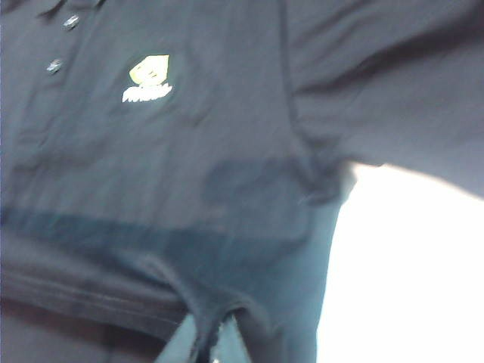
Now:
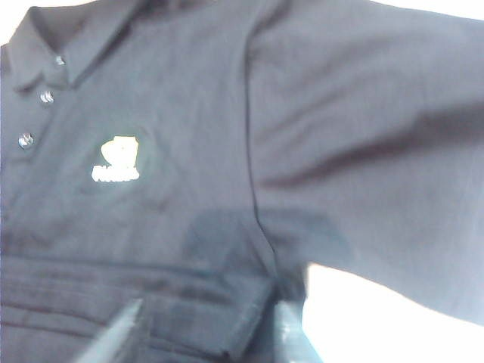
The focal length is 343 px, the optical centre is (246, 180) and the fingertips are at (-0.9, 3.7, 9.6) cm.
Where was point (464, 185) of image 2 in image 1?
out of view
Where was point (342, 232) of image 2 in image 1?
[390, 132]
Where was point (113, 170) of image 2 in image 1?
[144, 90]
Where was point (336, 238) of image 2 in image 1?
[382, 138]
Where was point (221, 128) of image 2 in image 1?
[255, 38]
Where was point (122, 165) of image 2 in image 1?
[154, 84]
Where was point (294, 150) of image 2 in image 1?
[336, 53]
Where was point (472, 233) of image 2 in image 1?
out of view
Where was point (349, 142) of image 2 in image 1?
[398, 37]
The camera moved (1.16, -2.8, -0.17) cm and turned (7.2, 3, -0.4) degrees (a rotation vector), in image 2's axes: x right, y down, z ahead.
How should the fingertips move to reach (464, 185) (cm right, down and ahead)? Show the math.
In image 1: out of view, so can't triangulate
Depth ≈ 16.3 cm
Right of the camera = (x - centre x) · depth / focal length = (464 - 246) · 16.3 / 343 = 10.4 cm
Down from the camera = (y - centre y) · depth / focal length = (185 - 180) · 16.3 / 343 = 0.2 cm
Offset = (right, down, depth) - fingertips = (10.4, 0.2, 16.3) - (-0.9, 3.7, 9.6) = (11.3, -3.5, 6.7) cm
Would the fingertips close on that exact spot? no
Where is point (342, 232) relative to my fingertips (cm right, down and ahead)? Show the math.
In image 1: (390, 132)
Lens distortion: small
Without the rotation = (390, 132) rotated by (-7.2, -3, 0.4) degrees = (368, 177)
Parallax in y = 177 - 232 = -55 px
Pixels from centre = 177 - 180 = -3 px
Depth = (focal length · move down - pixels from centre · move ahead) / parallax = (343 · (-2.8) - (-3) · (-0.17)) / (-55) = (-960.4 - 0.51) / (-55) = -960.91 / (-55) = 17.5 cm
Right of the camera = (x - centre x) · depth / focal length = (342 - 246) · 17.5 / 343 = 4.9 cm
Down from the camera = (y - centre y) · depth / focal length = (232 - 180) · 17.5 / 343 = 2.7 cm
Offset = (right, down, depth) - fingertips = (4.9, 2.7, 17.5) - (-0.9, 3.7, 9.6) = (5.8, -1.0, 7.9) cm
Would the fingertips close on that exact spot? no
